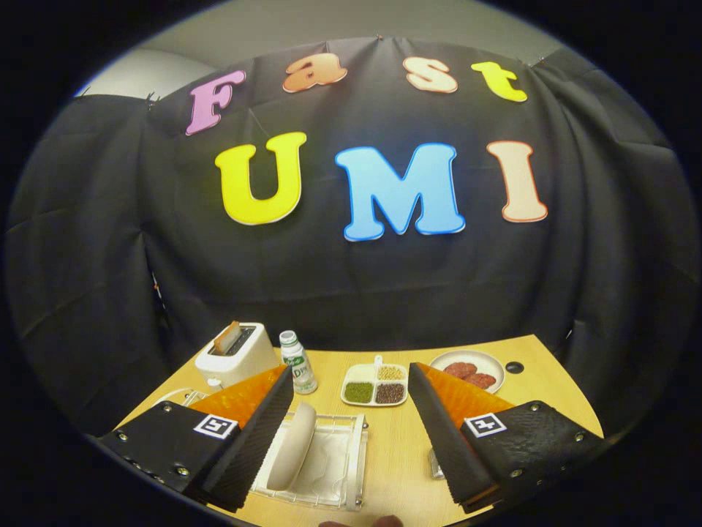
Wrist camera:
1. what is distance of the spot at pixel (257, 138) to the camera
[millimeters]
about 605 millimeters
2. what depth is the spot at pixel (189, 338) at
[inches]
about 31 inches
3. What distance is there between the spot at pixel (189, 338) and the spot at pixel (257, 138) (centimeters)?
about 91 centimeters
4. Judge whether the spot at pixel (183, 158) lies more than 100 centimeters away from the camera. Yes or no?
no
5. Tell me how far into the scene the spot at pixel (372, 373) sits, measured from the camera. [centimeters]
about 55 centimeters
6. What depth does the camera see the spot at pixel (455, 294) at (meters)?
about 0.66 meters
